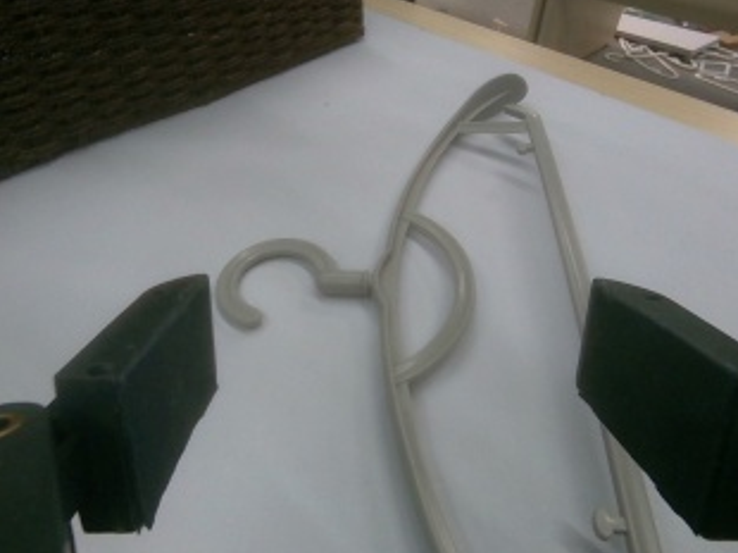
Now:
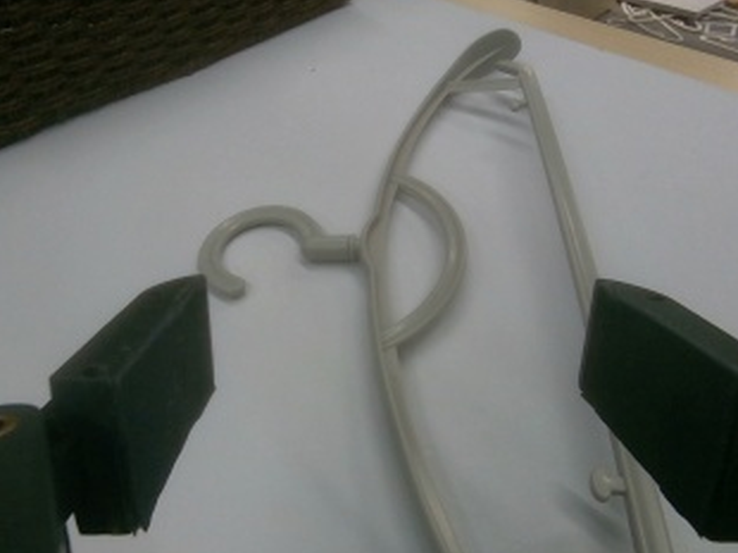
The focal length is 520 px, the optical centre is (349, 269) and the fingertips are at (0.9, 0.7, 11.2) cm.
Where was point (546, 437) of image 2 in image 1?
[550, 475]
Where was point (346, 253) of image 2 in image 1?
[360, 288]
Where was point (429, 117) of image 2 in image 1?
[439, 156]
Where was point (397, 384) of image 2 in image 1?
[409, 420]
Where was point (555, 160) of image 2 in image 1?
[560, 204]
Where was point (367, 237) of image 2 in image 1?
[380, 272]
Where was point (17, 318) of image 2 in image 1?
[35, 338]
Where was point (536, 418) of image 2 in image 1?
[541, 456]
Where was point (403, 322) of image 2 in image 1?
[414, 359]
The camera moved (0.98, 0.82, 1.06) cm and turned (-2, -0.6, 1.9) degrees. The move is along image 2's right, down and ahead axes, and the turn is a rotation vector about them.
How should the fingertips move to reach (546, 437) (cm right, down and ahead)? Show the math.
Same point in image 1: (550, 475)
Lens distortion: small
Without the rotation = (550, 475) rotated by (2, 0.6, -1.9) degrees = (560, 448)
Disparity in x = 560 - 546 = 14 px
Pixels from centre = 560 - 349 = 211 px
Depth = (focal length * move right - pixels from centre * move ahead) / disparity = (520 * 0.98 - 211 * 1.06) / 14 = (509.6 - 223.66) / 14 = 285.94 / 14 = 20.4 cm
Right of the camera = (x - centre x) * depth / focal length = (546 - 349) * 20.4 / 520 = 7.7 cm
Down from the camera = (y - centre y) * depth / focal length = (437 - 269) * 20.4 / 520 = 6.6 cm
From the fingertips = (right, down, depth) - fingertips = (7.7, 6.6, 20.4) - (0.9, 0.7, 11.2) = (6.8, 5.9, 9.2) cm
Between the fingers? no
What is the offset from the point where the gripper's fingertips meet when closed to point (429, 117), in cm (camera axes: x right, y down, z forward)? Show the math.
Same point in image 1: (439, 156)
Lens distortion: small
Without the rotation = (439, 156) rotated by (2, 0.6, -1.9) degrees = (441, 134)
Disparity in y = 134 - 117 = 17 px
Pixels from centre = 134 - 269 = -135 px
Depth = (focal length * move down - pixels from centre * move ahead) / disparity = (520 * 0.82 - (-135) * 1.06) / 17 = (426.4 - (-143.1)) / 17 = 569.5 / 17 = 33.5 cm
Right of the camera = (x - centre x) * depth / focal length = (429 - 349) * 33.5 / 520 = 5.2 cm
Down from the camera = (y - centre y) * depth / focal length = (117 - 269) * 33.5 / 520 = -9.8 cm
From the fingertips = (right, down, depth) - fingertips = (5.2, -9.8, 33.5) - (0.9, 0.7, 11.2) = (4.3, -10.5, 22.3) cm
Between the fingers? no
